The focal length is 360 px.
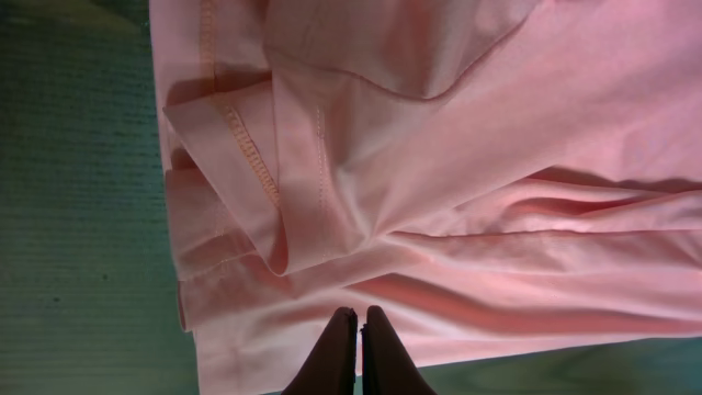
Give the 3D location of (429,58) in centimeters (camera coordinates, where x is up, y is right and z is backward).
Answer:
(5.0, 2.7, -12.6)

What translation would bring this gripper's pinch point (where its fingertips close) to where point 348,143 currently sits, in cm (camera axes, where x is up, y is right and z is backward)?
(5.5, -0.1, -4.0)

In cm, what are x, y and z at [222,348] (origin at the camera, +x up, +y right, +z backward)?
(-7.9, -7.0, -18.6)

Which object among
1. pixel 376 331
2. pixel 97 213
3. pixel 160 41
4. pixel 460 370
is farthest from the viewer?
pixel 460 370

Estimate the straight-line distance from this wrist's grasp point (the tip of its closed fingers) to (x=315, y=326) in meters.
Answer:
0.104

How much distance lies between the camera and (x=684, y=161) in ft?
0.607

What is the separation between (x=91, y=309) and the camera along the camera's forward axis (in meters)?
0.165

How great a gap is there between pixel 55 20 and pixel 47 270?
10.3cm

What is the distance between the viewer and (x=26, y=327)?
163mm

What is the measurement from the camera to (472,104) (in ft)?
0.471

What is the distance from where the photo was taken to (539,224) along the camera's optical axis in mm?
181

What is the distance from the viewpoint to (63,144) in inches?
4.84

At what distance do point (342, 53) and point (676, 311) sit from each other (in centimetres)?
29.9

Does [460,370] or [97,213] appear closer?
[97,213]

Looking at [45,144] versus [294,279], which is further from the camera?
[294,279]

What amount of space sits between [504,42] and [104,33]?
0.135 m

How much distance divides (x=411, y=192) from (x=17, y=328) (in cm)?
19.1

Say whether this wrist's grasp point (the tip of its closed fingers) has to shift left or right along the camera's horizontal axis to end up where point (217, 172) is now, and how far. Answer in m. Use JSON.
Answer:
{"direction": "left", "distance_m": 0.050}

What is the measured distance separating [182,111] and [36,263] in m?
0.096

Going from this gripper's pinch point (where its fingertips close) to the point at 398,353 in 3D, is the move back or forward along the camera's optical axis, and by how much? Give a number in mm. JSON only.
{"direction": "back", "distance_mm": 28}

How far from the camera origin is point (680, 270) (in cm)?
21.9

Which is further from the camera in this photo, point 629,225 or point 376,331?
point 629,225

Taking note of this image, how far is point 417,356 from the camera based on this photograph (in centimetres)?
22.9

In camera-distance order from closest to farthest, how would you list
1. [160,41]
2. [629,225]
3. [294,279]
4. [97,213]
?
[160,41] < [97,213] < [294,279] < [629,225]

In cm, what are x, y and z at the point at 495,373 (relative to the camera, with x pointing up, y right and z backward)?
(-13.8, 11.1, -27.9)

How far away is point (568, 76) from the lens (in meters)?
0.150

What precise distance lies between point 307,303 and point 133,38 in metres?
0.133
